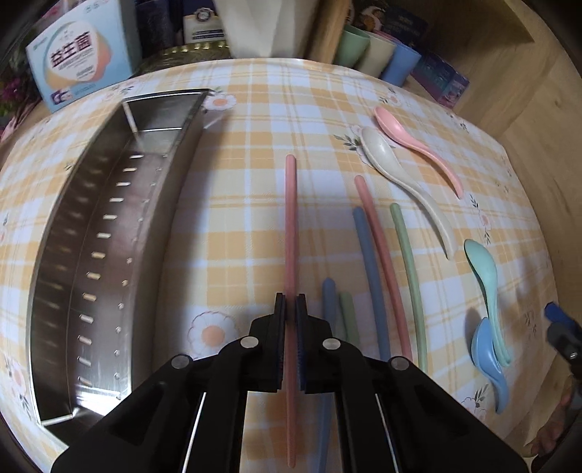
Could you check if the pink chopstick at pixel (x=290, y=218) is closer to the camera than 4.8 in? Write 1 for yes and 0 for no.

0

How far is the spot at (x=454, y=383) away from the pink chopstick at pixel (x=290, y=218)?

7.7 in

Please report the distance between the lens and the worktop at pixel (x=247, y=153).

6.9 in

Which one is closer to the lens, the spot at (x=283, y=386) or the spot at (x=186, y=390), in this image?

The spot at (x=186, y=390)

quick check: the spot at (x=249, y=209) or the spot at (x=152, y=251) closer to cam?

The spot at (x=152, y=251)

Can you tell me whether the spot at (x=154, y=322) or the spot at (x=310, y=108) is closer to the camera?

The spot at (x=154, y=322)

Can you tell how far the spot at (x=454, y=383) is from the camera?

4.7 in

